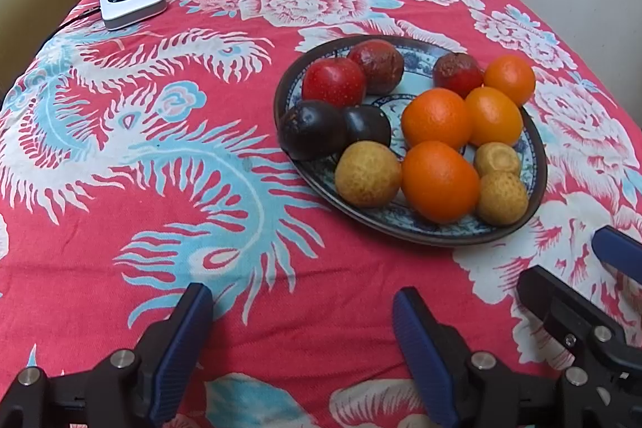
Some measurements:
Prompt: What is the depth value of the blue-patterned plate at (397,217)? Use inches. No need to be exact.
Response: ~5 inches

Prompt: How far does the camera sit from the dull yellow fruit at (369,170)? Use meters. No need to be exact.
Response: ~0.12 meters

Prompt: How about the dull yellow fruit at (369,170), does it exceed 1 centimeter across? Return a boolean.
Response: True

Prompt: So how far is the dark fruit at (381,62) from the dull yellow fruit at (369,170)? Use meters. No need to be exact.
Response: ~0.07 meters

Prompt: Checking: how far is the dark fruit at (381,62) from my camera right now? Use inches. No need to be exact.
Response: ~6 inches

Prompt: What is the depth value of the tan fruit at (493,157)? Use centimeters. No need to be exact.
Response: ~14 centimeters

